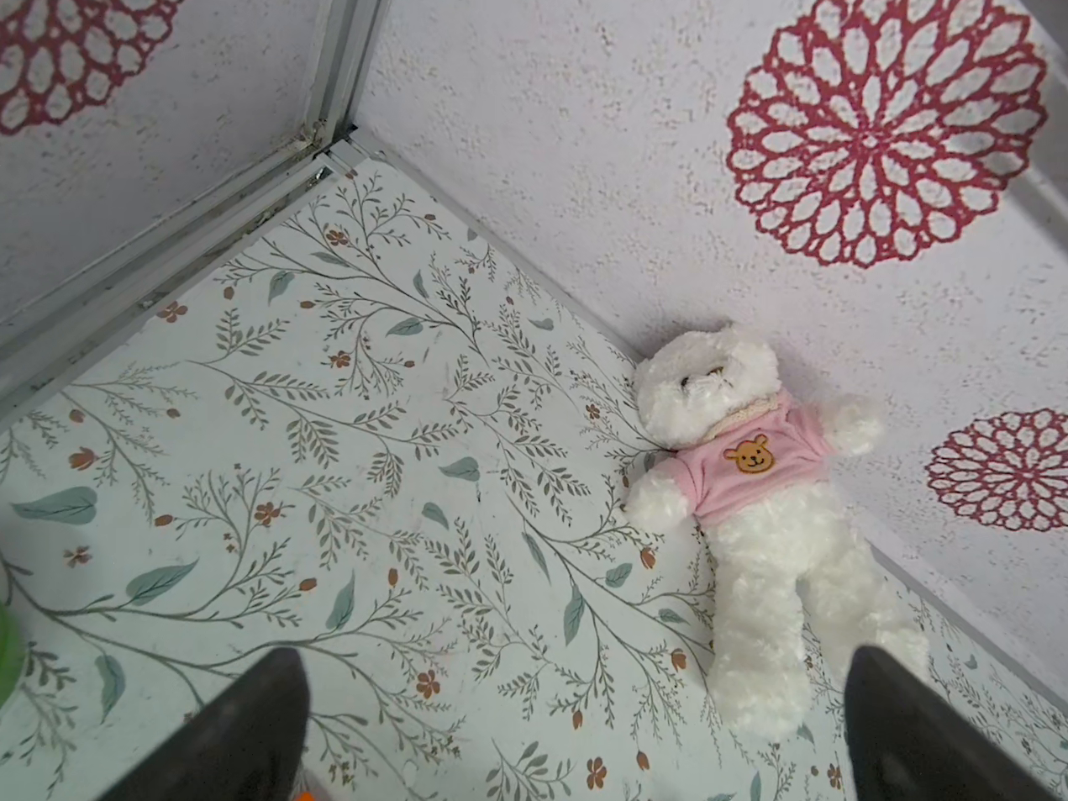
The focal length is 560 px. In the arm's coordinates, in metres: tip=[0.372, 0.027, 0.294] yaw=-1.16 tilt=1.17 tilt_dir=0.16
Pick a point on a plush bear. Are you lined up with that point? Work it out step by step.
Plush bear: at (744, 474)
Going straight down, the gripper lands at: (302, 755)
Error right in the picture ≈ 0.276 m
Error up in the picture ≈ 0.184 m
Picture right, in the arm's axes = (cos(yaw), sin(yaw)) = (cos(-1.16), sin(-1.16)) = (0.399, -0.917)
Picture up, in the arm's axes = (-sin(yaw), cos(yaw)) = (0.917, 0.399)
Move = error right * picture right + error up * picture up = 0.276 * (0.399, -0.917) + 0.184 * (0.917, 0.399) = (0.279, -0.180) m
Goal = tip + move = (0.372, 0.027) + (0.279, -0.180) = (0.651, -0.153) m
Length of the move = sqrt(0.279^2 + (-0.180)^2) = 0.332 m
Lined up (within 0.02 m)? 0.332 >= 0.02, so no
